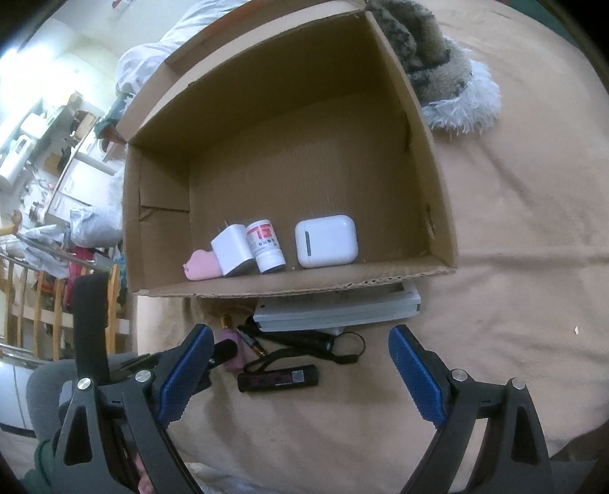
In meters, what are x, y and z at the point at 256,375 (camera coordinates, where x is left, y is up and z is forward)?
(0.044, -0.106, 0.201)

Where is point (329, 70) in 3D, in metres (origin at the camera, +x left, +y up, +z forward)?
(-0.023, 0.171, 0.154)

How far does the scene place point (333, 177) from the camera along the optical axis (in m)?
0.208

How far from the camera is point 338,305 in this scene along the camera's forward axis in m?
0.165

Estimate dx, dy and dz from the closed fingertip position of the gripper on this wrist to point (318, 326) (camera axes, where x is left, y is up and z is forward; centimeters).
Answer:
(-1.0, -1.0, 3.9)

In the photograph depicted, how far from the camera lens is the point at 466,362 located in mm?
136

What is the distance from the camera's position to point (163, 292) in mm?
185

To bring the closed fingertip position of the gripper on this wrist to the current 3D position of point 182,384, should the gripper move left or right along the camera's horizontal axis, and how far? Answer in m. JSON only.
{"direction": "left", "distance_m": 0.047}

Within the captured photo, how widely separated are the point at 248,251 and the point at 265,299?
0.211ft

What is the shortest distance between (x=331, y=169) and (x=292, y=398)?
215 millimetres

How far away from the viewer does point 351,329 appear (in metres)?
0.184

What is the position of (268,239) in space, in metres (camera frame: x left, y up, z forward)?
(0.032, 0.023, 0.216)

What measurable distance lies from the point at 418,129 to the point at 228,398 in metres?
0.281

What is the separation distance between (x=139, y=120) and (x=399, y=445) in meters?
0.451

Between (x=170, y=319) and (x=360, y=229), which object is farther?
(x=170, y=319)

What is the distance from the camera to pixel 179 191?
0.273 m

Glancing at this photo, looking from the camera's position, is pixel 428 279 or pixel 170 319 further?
pixel 170 319

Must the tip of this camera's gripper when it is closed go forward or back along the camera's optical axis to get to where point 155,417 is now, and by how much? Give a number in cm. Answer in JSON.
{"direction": "back", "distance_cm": 8.0}

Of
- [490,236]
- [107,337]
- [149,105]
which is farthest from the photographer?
[107,337]

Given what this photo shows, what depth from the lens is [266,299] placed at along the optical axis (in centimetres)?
18.2

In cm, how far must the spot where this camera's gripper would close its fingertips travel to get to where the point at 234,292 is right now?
5.1

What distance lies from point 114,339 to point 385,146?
1.596 meters

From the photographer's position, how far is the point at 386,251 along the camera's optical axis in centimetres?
18.9

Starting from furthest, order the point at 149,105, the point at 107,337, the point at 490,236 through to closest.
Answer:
the point at 107,337, the point at 149,105, the point at 490,236

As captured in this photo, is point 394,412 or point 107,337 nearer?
point 394,412

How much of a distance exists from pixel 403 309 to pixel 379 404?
3.19 inches

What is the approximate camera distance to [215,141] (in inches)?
10.11
